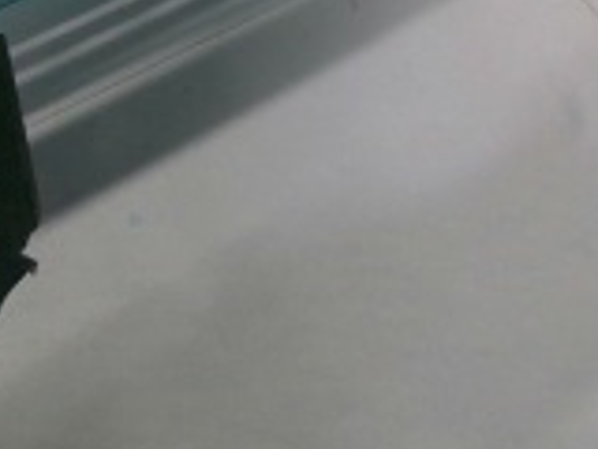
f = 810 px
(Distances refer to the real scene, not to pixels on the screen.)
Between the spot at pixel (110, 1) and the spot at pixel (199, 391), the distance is 0.074 m.
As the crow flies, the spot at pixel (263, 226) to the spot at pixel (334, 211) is 0.012 m.
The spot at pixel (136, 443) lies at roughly 0.127 m from the camera.
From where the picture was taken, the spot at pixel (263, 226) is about 0.139 m away.
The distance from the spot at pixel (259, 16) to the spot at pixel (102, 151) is 0.039 m.
